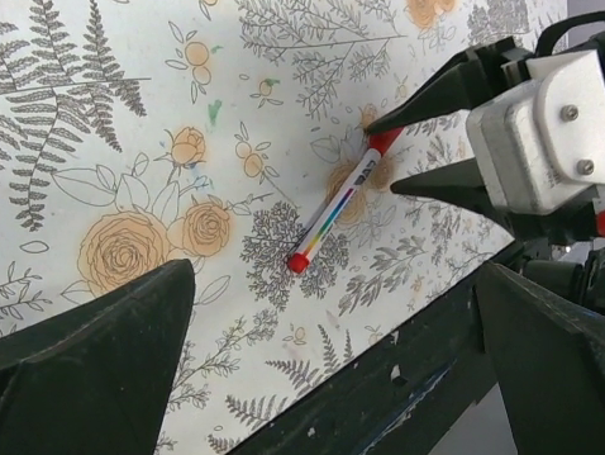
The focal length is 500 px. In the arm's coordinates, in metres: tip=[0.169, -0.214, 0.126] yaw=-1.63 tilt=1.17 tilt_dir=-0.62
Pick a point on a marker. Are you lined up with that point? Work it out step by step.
Marker: at (380, 145)
Spot straight below the gripper: (146, 256)
Error right in the image ~ 0.162 m
Error up in the image ~ 0.068 m
Image right, in the arm's axes = (cos(yaw), sin(yaw)) = (cos(-1.63), sin(-1.63)) = (-0.059, -0.998)
Image up, in the arm's axes = (-sin(yaw), cos(yaw)) = (0.998, -0.059)
Move = error right * image right + error up * image up = 0.162 * (-0.059, -0.998) + 0.068 * (0.998, -0.059) = (0.058, -0.166) m
New position = tip + move = (0.169, -0.214) + (0.058, -0.166) = (0.227, -0.380) m
Distance to move = sqrt(0.058**2 + (-0.166)**2) = 0.176 m
Lined up (within 0.02 m)? 0.176 >= 0.02, so no
